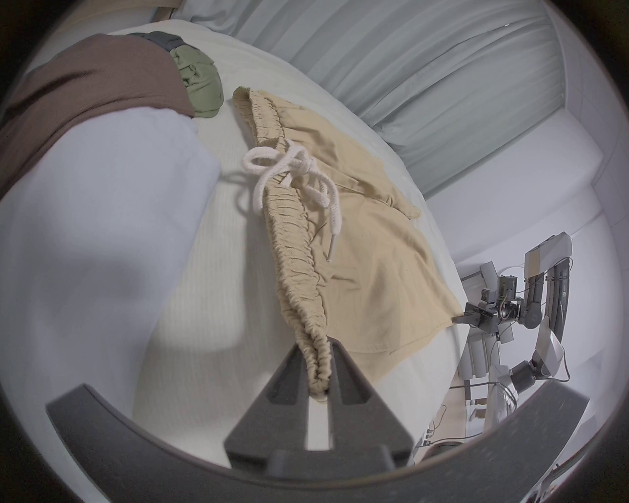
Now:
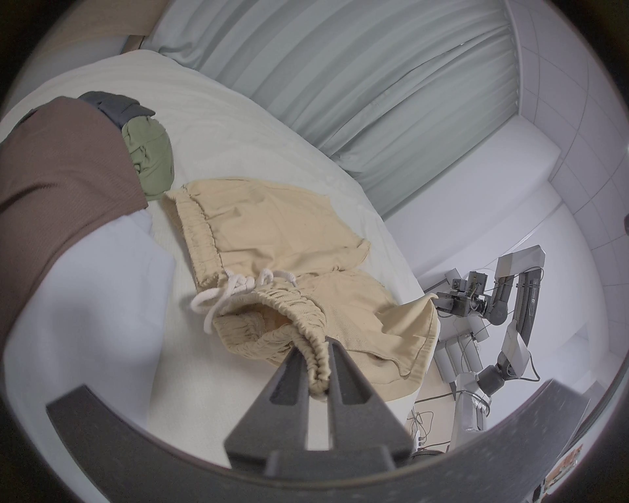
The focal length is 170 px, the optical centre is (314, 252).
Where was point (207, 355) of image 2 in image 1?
[250, 285]
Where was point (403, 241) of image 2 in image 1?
[442, 225]
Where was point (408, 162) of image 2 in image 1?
[453, 140]
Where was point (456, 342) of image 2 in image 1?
[481, 339]
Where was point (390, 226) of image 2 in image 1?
[431, 206]
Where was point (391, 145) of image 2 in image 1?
[437, 120]
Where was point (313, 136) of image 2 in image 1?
[355, 104]
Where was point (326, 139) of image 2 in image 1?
[368, 109]
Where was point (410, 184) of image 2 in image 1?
[454, 164]
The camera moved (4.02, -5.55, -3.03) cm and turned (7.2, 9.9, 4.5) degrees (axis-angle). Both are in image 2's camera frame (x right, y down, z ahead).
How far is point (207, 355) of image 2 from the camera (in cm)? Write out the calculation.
In image 1: (250, 285)
Lens distortion: too large to triangulate
Depth ≈ 12.3 cm
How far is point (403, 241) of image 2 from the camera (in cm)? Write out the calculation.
In image 1: (442, 225)
Lens distortion: too large to triangulate
Depth ≈ 200.3 cm
